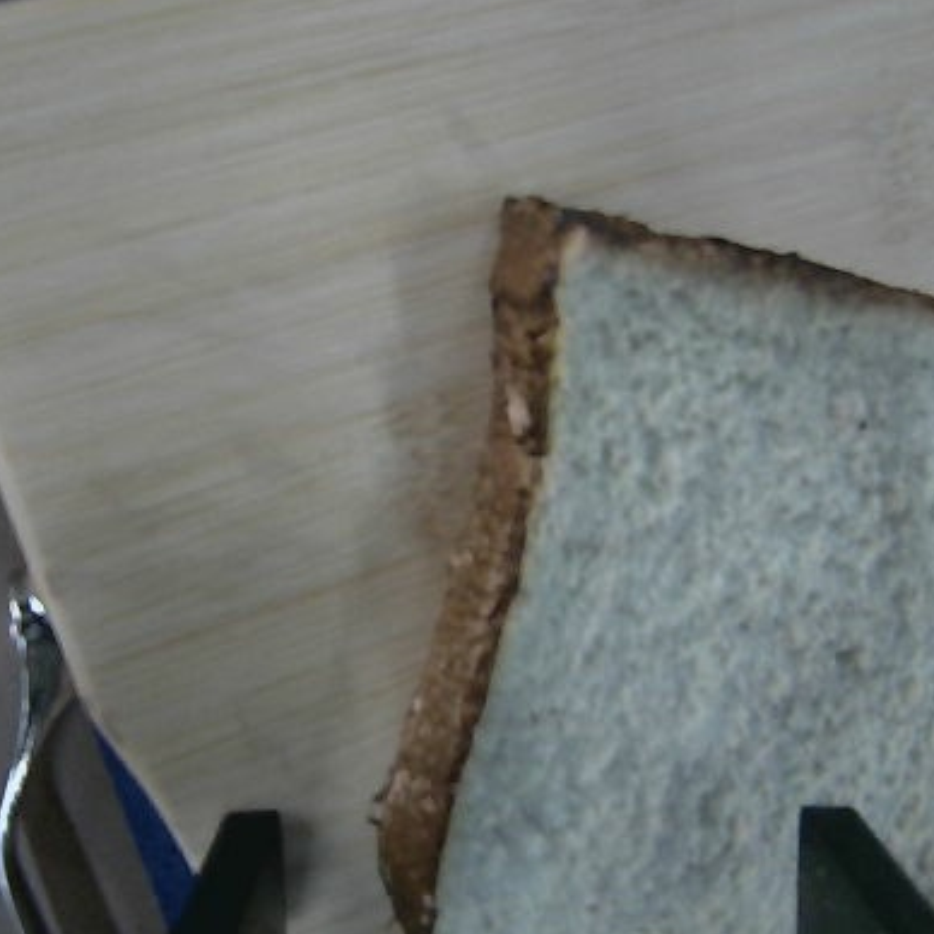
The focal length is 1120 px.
Which direction along the image's vertical axis must the gripper shift to point at the bread? -> Up.
How far must the arm move sideways so the gripper is aligned with the bread? -> Right 34 mm.
